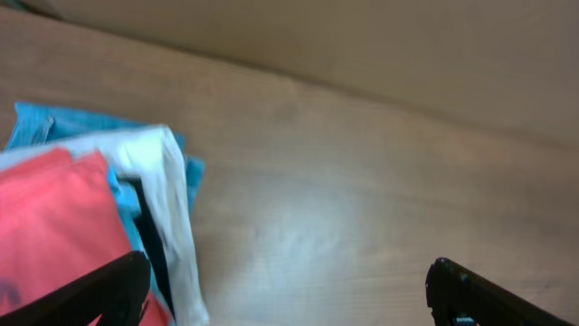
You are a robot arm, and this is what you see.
Q: does the gripper need to shift left to line up with the red cloth at (63, 238)
(1) No
(2) Yes
A: (2)
Q: What forward advance puts the fingertips level with the red cloth at (63, 238)?
(1) 12.4 centimeters
(2) 26.2 centimeters
A: (1)
Q: does the blue cloth at (47, 123) fall within 51 centimeters of gripper tips
(1) Yes
(2) No
A: (1)
